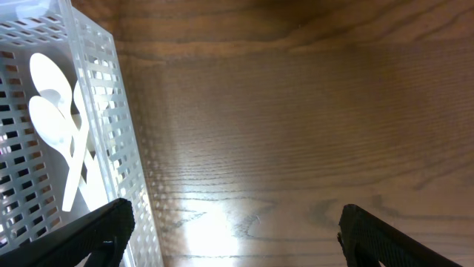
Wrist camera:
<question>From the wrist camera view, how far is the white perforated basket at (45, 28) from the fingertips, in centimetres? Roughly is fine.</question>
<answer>The Euclidean distance from the gripper fingertips to the white perforated basket at (45, 28) is 25 centimetres.</answer>
